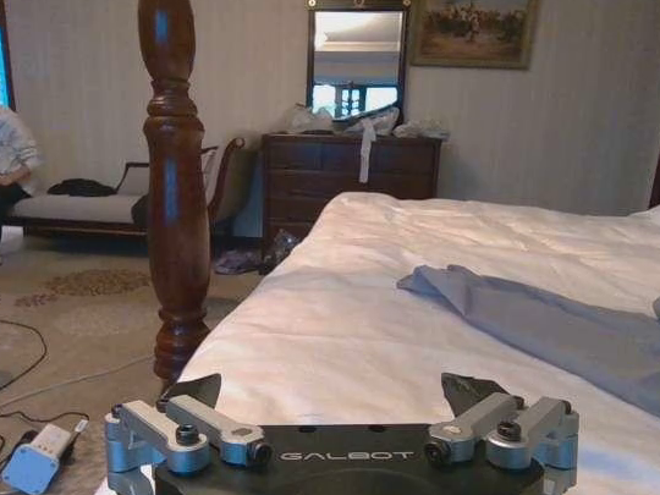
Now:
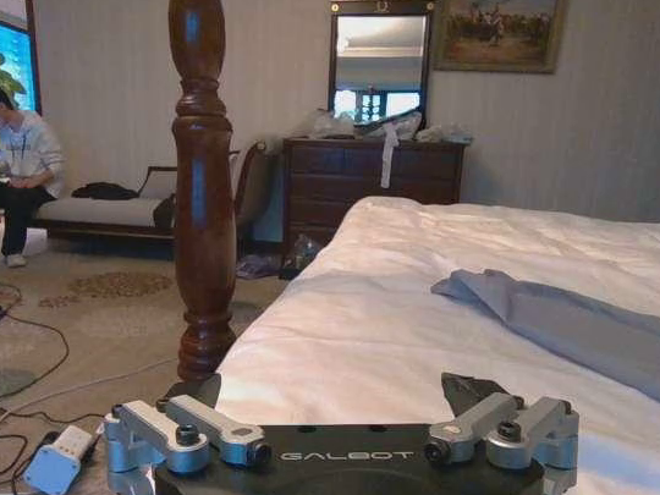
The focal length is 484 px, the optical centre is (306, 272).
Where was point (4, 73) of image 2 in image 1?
out of view
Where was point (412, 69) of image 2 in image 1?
[390, 63]
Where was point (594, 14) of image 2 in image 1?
[566, 11]
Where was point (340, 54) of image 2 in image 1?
[318, 49]
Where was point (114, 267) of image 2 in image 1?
[92, 264]
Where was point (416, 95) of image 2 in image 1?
[394, 90]
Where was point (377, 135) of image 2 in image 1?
[355, 130]
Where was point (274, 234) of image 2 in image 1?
[254, 229]
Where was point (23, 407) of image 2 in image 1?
[1, 407]
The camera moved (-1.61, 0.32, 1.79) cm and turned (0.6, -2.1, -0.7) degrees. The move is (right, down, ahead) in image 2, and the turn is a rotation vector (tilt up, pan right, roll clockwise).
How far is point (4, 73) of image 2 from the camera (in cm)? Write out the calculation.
In image 1: out of view, so can't triangulate
Depth ≈ 442.6 cm
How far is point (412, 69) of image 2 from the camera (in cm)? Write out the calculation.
In image 1: (390, 63)
Lens distortion: small
Corrected for the turn = (390, 63) rotated by (-0.6, 2.1, 0.7) degrees = (411, 69)
Disparity in x = 411 - 412 = -1 px, too small to triangulate
Depth ≈ 338.0 cm
